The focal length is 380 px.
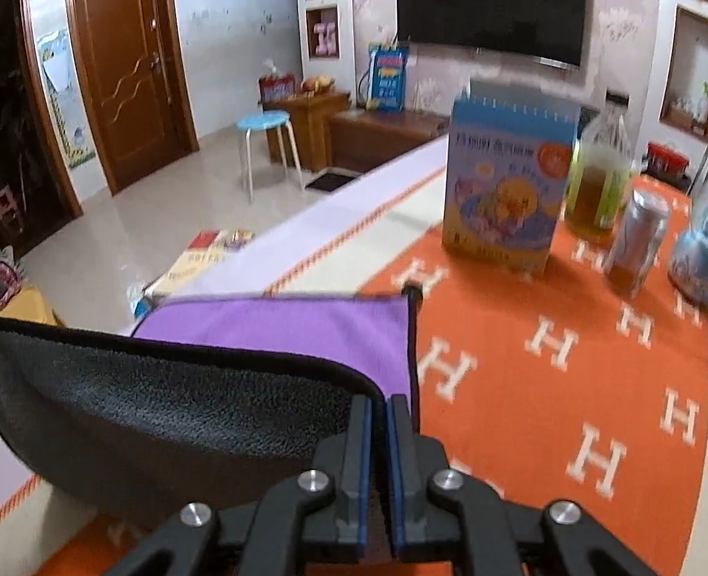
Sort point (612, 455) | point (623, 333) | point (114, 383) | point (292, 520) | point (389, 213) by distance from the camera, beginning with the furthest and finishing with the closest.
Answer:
1. point (389, 213)
2. point (623, 333)
3. point (612, 455)
4. point (114, 383)
5. point (292, 520)

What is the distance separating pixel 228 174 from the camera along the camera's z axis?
2.58 m

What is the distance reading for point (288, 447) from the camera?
5.54 inches

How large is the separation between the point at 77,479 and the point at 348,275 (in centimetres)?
31.9

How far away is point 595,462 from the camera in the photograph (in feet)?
0.72

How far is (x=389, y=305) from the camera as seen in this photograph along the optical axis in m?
0.35

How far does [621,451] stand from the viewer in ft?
0.73

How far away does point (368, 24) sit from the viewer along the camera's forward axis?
6.795ft

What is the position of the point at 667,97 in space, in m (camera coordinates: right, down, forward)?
(1.477, -0.950, 1.177)

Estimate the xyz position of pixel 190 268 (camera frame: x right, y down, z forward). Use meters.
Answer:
(-0.343, -0.043, 0.745)

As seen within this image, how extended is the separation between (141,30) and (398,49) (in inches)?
89.72

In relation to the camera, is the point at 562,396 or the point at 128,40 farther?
the point at 128,40

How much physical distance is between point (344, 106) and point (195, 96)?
1.63 metres

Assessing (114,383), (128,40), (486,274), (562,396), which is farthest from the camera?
(128,40)

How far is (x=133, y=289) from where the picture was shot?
1.68 meters

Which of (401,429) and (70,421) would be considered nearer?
(401,429)

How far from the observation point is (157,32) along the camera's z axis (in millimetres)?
2455

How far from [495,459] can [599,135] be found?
39.3 centimetres

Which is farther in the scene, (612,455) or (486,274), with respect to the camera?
(486,274)

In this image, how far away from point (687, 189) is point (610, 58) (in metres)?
0.76

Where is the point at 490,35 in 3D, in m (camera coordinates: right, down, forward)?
(0.710, -1.385, 1.634)

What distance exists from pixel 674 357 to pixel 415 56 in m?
2.34

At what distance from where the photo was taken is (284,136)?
2.37 meters
